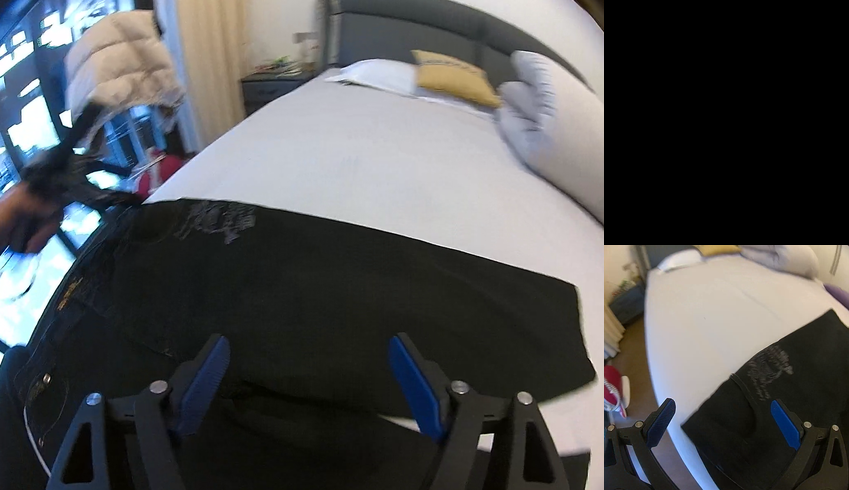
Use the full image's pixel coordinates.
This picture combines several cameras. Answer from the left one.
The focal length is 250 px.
**Question:** Straight-line distance, the pants at column 347, row 291 to the yellow cushion at column 455, row 79?
1) 1188 millimeters
2) 655 millimeters
3) 2154 millimeters
4) 3905 millimeters
**Answer:** 1) 1188 millimeters

**Question:** Estimate the distance between the camera and the pants at column 347, row 291.
1) 112 millimeters
2) 225 millimeters
**Answer:** 2) 225 millimeters

**Question:** Compute the depth of the spot at column 367, row 176 in camera coordinates.
1) 199 millimeters
2) 389 millimeters
3) 759 millimeters
**Answer:** 2) 389 millimeters

